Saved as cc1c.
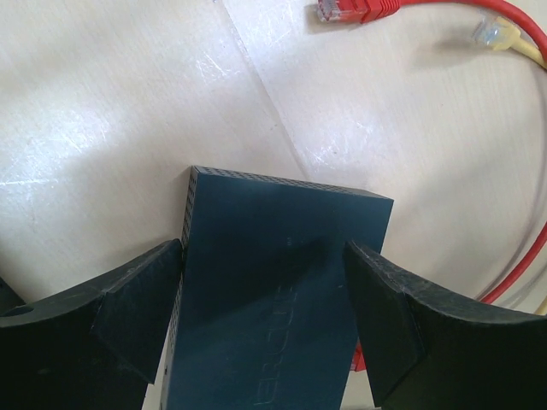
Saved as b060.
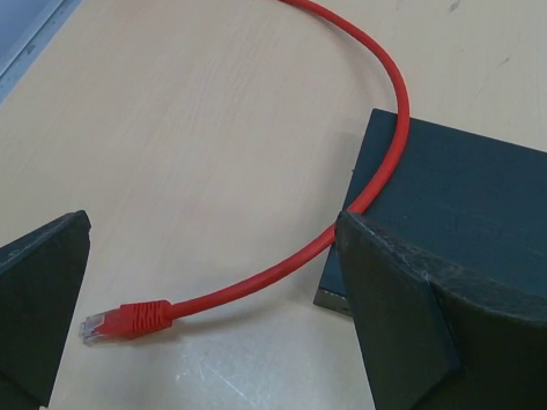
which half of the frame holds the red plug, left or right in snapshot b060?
Left

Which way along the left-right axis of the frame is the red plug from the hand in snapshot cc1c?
Right

